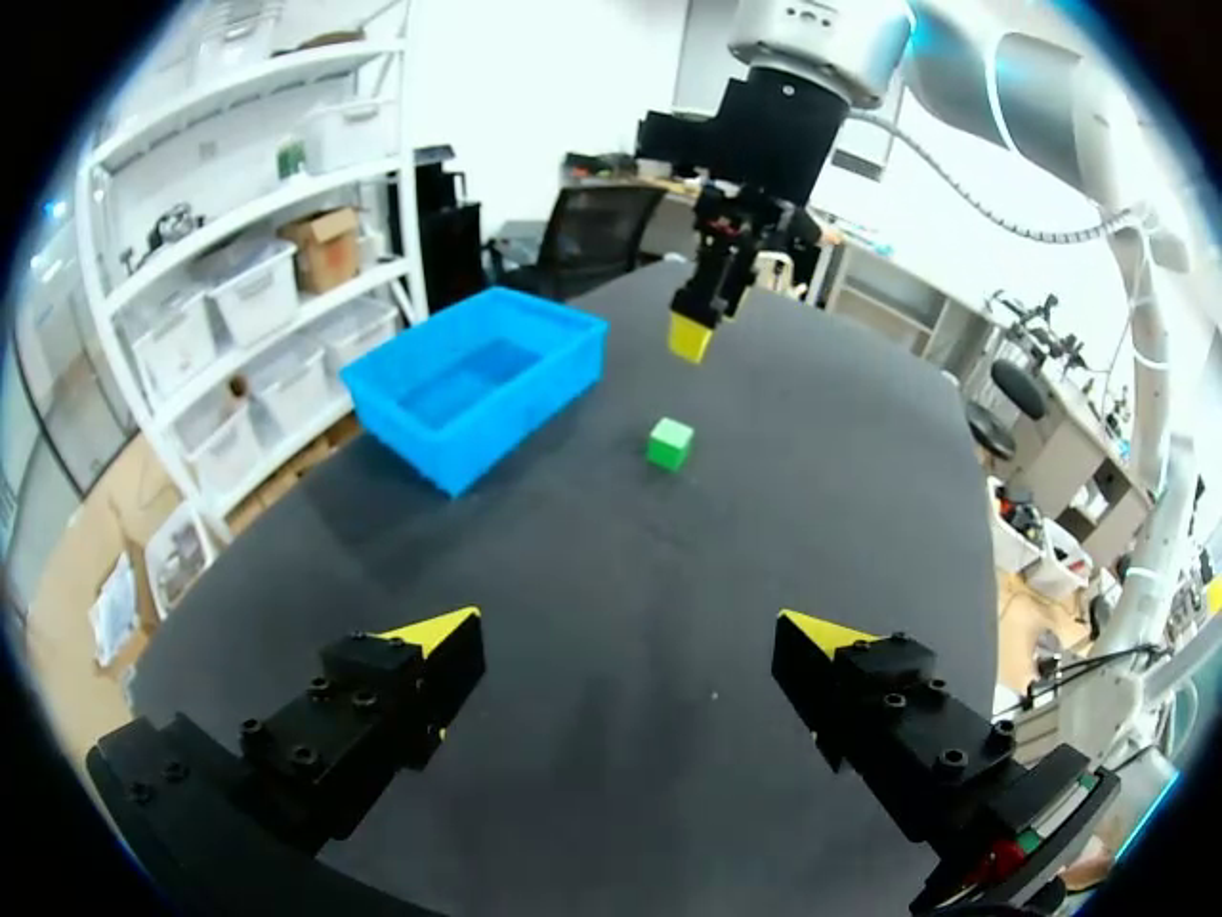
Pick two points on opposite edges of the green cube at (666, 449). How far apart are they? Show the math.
True span ≈ 4.4 cm
Edges: (659, 467), (678, 421)
Apparent span = sqrt((678 - 659)^2 + (467 - 421)^2) = 50 px
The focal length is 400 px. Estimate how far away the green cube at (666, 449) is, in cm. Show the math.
Distance from the camera = focal length * true span / apparent span = 400 * 4.4 / 50 = 35.2 cm
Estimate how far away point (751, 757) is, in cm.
19.6
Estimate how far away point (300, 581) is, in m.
0.231
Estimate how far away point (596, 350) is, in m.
0.406
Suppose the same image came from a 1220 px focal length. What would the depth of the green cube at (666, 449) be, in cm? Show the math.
Distance from the camera = focal length * true span / apparent span = 1220 * 4.4 / 50 = 107.4 cm
